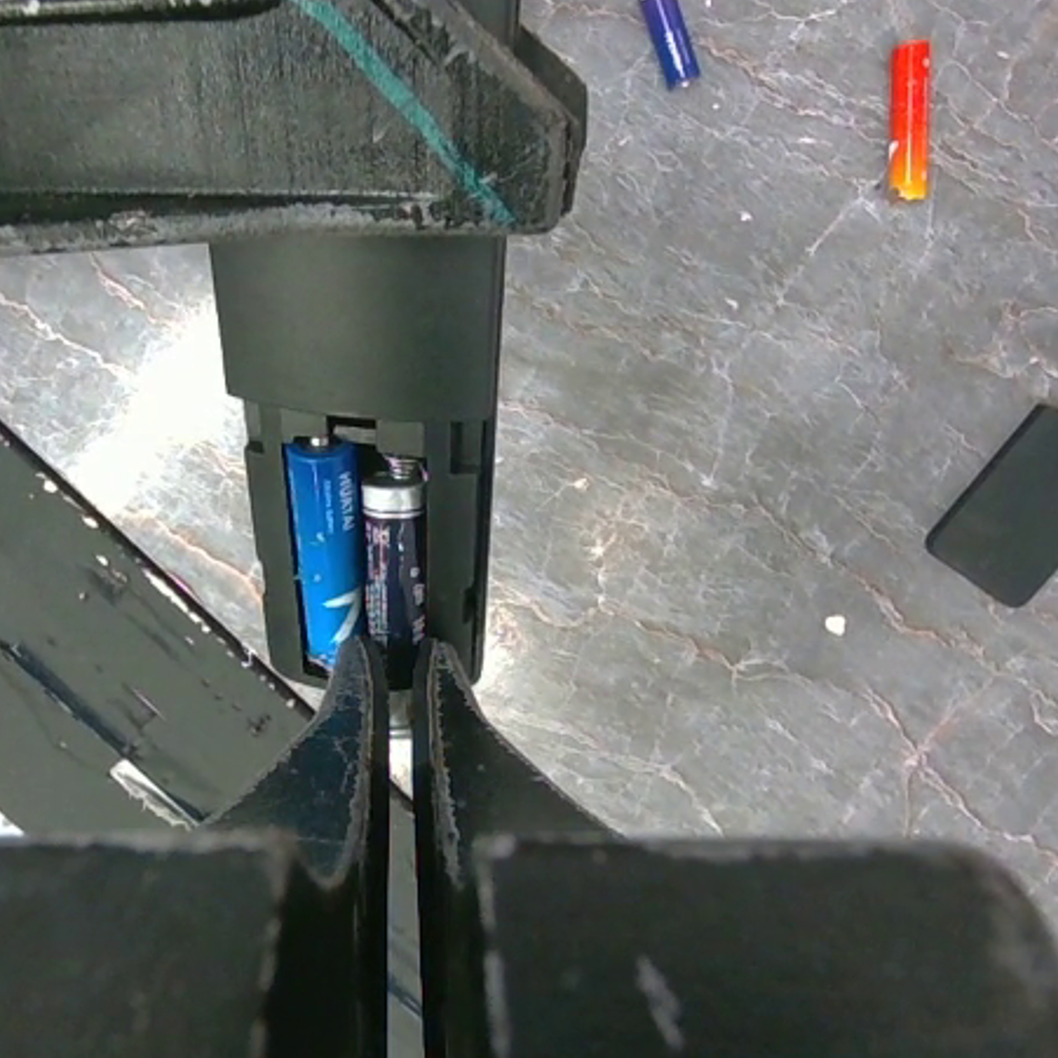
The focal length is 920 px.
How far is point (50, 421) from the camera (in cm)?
31.8
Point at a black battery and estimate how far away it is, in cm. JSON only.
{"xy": [390, 493], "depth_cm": 13.4}
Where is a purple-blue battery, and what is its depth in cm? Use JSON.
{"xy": [317, 463], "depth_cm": 13.1}
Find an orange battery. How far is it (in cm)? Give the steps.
Pixel: (913, 55)
Edge pixels: (908, 200), (911, 43)
Apparent size = sqrt((911 - 908)^2 + (200 - 43)^2) = 157 px
Actual size ≈ 4.3 cm
Distance = focal length * actual size / apparent size = 920 * 4.3 / 157 = 25.2 cm
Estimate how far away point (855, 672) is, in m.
0.31
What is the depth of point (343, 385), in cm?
12.3
